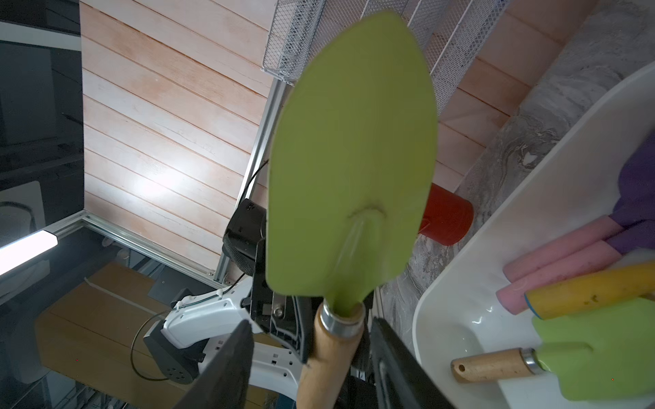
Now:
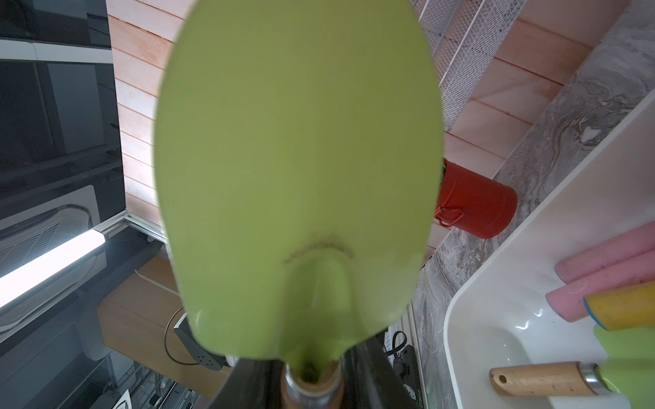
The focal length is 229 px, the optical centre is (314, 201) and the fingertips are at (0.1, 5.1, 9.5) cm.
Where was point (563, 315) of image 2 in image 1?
[509, 308]
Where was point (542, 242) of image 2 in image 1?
[493, 248]
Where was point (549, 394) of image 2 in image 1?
[498, 377]
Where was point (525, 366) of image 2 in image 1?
[479, 355]
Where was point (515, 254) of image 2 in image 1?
[472, 257]
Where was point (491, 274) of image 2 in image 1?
[453, 275]
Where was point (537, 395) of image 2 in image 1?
[489, 379]
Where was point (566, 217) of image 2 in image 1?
[511, 226]
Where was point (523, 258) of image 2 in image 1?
[479, 262]
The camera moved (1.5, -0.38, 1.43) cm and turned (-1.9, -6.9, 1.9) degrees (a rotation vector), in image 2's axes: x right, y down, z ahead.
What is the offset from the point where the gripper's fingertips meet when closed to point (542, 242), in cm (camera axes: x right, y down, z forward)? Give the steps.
In image 1: (493, 248)
Lens distortion: small
Corrected for the turn = (493, 248) rotated by (1.9, 6.9, -1.9) degrees = (542, 238)
Shift in y = 238 - 242 = -4 px, too small to triangulate
Estimated depth ≈ 22.8 cm
Right of the camera ≈ 22.8 cm
Down from the camera ≈ 3.8 cm
Offset = (right, down, depth) - fingertips = (22.8, 3.8, 22.8) - (0.1, 5.1, 9.5) = (22.7, -1.3, 13.3) cm
Between the fingers? no
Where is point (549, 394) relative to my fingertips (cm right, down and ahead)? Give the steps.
In image 1: (498, 377)
Lens distortion: small
Corrected for the turn = (498, 377) rotated by (1.9, 6.9, -1.9) degrees = (549, 377)
Shift in y = 377 - 394 = -17 px
Pixels from centre = 377 - 201 = 176 px
Depth = (focal length * move down - pixels from centre * move ahead) / shift = (229 * (-0.38) - 176 * 1.43) / (-17) = (-87.02 - 251.68) / (-17) = -338.7 / (-17) = 19.9 cm
Right of the camera ≈ 20.5 cm
Down from the camera ≈ 15.6 cm
Offset = (right, down, depth) - fingertips = (20.5, 15.6, 19.9) - (0.1, 5.1, 9.5) = (20.4, 10.5, 10.4) cm
Between the fingers? no
